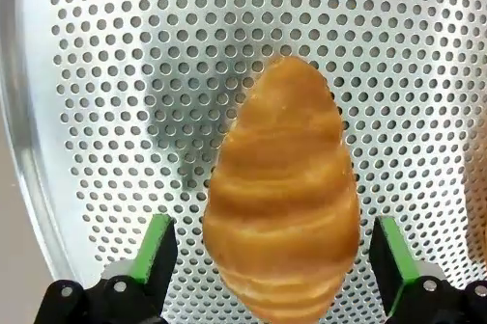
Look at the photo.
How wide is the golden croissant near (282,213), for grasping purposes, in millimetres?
64
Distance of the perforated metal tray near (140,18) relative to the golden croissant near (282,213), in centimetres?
9.9
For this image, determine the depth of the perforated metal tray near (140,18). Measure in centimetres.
13.8
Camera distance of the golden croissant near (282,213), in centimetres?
12.6
